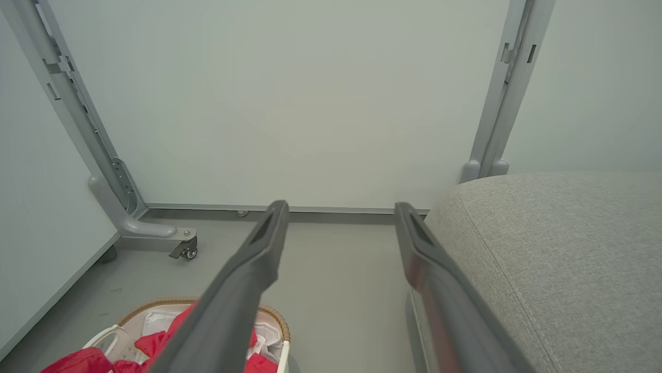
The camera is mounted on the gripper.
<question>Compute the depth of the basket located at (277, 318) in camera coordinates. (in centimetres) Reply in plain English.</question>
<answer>Depth: 42.6 centimeters.</answer>
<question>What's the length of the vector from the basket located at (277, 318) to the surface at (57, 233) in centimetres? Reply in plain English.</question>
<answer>approx 54.0 centimeters</answer>
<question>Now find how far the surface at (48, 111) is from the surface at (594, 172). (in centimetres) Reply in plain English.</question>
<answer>Close to 102.3 centimeters.</answer>
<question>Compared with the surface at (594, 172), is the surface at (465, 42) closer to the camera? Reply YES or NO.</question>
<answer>NO</answer>
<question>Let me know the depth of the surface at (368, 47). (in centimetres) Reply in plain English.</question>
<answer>About 55.6 centimeters from the camera.</answer>
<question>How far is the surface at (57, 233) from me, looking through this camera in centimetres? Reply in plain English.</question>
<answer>About 55.7 centimeters.</answer>
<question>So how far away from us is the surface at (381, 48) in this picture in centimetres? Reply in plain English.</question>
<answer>55.6 centimeters.</answer>
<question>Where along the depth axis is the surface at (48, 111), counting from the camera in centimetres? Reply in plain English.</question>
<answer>It's 53.1 centimeters away.</answer>
